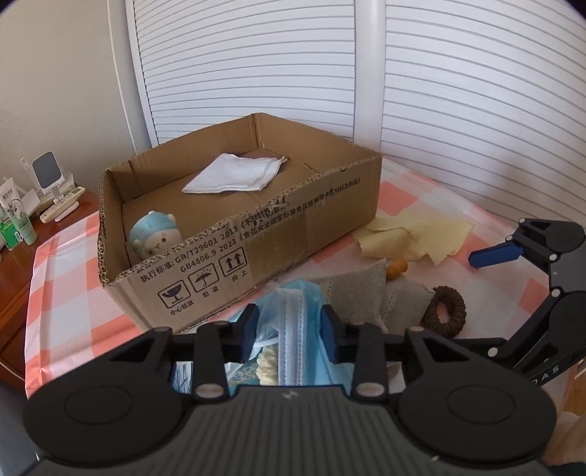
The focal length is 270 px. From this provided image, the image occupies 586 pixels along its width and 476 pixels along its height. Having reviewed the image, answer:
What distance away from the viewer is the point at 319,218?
0.737 feet

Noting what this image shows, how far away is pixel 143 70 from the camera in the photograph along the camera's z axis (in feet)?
2.156

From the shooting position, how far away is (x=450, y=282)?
0.712 feet

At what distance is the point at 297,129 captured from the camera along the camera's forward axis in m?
0.328

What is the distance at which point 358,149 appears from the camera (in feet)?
0.834

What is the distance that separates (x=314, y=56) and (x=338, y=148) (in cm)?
29.5

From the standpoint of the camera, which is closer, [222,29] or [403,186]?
[403,186]

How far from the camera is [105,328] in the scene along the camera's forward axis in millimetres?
201

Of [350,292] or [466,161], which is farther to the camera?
[466,161]

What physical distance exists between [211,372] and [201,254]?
113mm

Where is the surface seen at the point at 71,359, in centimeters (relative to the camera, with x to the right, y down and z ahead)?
(-19.6, 10.2, 17.1)

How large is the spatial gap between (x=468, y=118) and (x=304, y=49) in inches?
12.80

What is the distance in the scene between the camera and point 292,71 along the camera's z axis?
0.470 metres

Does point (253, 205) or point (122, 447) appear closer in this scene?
point (122, 447)

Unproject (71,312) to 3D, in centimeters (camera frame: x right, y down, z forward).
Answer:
(-22.6, 6.9, 21.0)

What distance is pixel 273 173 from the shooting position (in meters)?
0.329

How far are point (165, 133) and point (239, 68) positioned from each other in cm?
40.9
